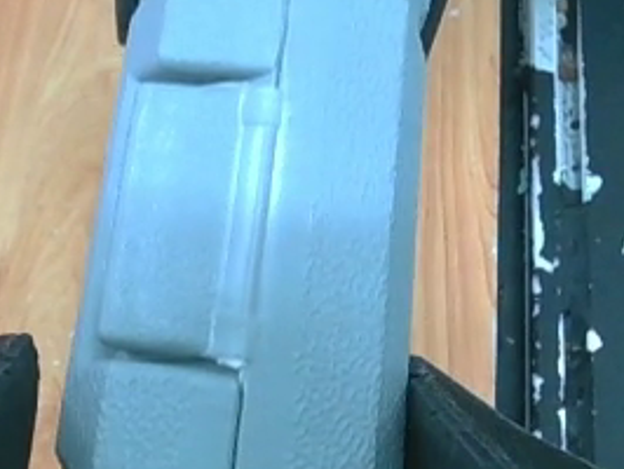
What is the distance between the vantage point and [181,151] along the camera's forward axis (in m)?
0.13

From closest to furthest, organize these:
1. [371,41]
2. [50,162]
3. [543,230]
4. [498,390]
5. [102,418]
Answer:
[102,418] → [371,41] → [498,390] → [543,230] → [50,162]

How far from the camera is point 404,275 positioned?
129mm

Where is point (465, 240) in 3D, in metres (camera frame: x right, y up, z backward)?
(0.058, -0.002, -0.359)

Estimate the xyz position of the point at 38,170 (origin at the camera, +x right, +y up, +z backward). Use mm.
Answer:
(-118, 28, -386)

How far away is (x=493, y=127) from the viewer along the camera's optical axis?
37.9cm

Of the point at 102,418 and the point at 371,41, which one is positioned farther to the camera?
the point at 371,41

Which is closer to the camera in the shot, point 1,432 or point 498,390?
point 1,432

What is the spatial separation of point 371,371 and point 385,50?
1.86 inches

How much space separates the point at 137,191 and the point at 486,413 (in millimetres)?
54

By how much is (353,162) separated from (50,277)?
0.26 metres

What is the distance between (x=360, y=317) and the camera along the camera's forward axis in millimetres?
123

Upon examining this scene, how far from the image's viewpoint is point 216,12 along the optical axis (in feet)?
0.44

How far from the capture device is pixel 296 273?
122mm

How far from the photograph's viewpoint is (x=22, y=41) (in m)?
0.42

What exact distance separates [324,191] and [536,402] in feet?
0.75

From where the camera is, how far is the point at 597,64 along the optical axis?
388 millimetres

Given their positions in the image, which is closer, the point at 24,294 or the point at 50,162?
the point at 24,294

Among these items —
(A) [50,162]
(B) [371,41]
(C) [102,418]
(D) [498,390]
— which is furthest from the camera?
(A) [50,162]

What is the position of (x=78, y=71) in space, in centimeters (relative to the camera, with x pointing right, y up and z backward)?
(-10.6, 7.4, -40.7)

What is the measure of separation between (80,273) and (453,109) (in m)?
0.17

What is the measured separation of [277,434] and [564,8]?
0.33m

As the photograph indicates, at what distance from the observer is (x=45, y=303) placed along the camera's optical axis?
0.36 m
